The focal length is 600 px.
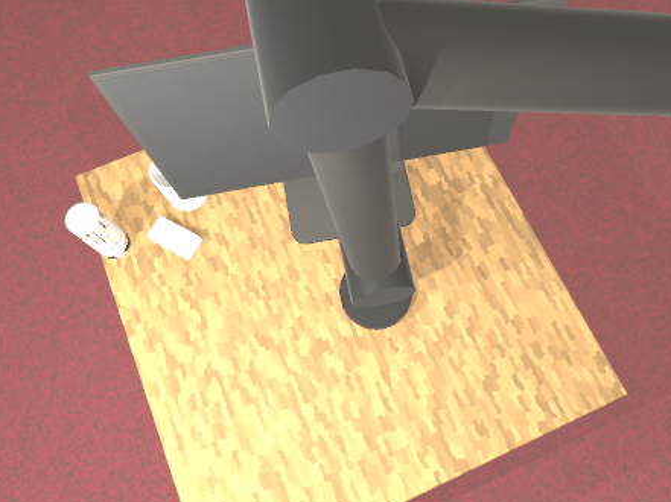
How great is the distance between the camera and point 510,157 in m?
1.834

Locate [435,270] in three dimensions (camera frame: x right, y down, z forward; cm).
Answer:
(17.2, 3.3, 101.8)

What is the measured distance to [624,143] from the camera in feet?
5.992

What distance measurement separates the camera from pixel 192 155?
86.1 centimetres

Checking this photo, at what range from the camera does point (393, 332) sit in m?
0.988

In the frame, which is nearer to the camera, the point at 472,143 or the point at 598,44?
the point at 598,44

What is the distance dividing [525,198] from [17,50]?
1.738 m

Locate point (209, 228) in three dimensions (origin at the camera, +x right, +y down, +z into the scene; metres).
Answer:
(-0.221, -0.038, 1.067)

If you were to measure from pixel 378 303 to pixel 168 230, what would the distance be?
1.347 ft

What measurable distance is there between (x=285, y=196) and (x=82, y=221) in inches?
13.09

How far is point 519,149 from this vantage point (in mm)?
1841

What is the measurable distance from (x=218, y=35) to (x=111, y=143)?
50.8 cm

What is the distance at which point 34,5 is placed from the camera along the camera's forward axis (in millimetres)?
2124

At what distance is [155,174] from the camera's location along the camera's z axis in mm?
1029

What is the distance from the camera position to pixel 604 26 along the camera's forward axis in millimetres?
383
